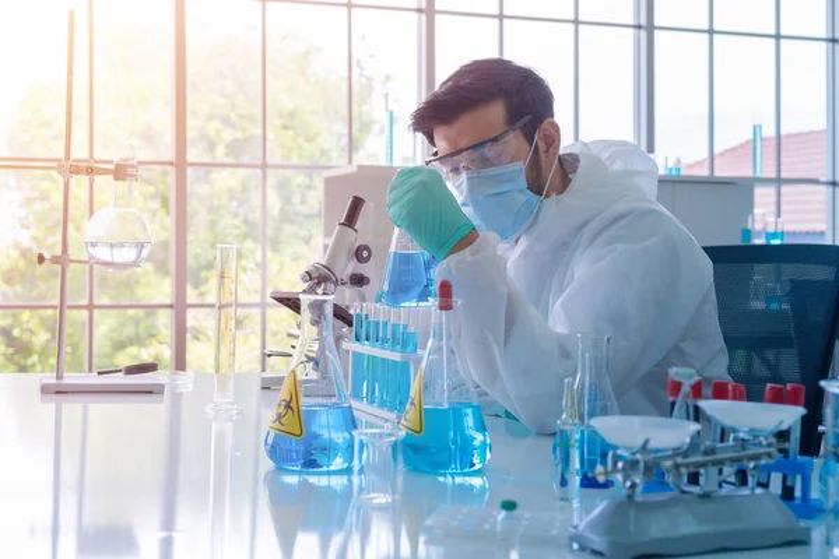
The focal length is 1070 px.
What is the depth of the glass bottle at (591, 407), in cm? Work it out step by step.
Edge pixels: (591, 333), (601, 488)
Physical size ≈ 16.2 cm
Apparent size = √((601 - 591)² + (488 - 333)²) = 155 px
Depth = focal length · physical size / apparent size = 1070 · 16.2 / 155 = 111.8 cm
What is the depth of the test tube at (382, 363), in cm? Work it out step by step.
Edge pixels: (384, 305), (382, 408)
Physical size ≈ 12.8 cm
Apparent size = √((384 - 382)² + (408 - 305)²) = 103 px
Depth = focal length · physical size / apparent size = 1070 · 12.8 / 103 = 133.0 cm
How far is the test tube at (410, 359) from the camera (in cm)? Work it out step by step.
Edge pixels: (409, 306), (404, 411)
Physical size ≈ 12.5 cm
Apparent size = √((409 - 404)² + (411 - 306)²) = 105 px
Depth = focal length · physical size / apparent size = 1070 · 12.5 / 105 = 127.4 cm
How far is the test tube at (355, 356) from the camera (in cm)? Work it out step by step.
Edge pixels: (358, 303), (356, 398)
Physical size ≈ 12.7 cm
Apparent size = √((358 - 356)² + (398 - 303)²) = 95 px
Depth = focal length · physical size / apparent size = 1070 · 12.7 / 95 = 143.0 cm
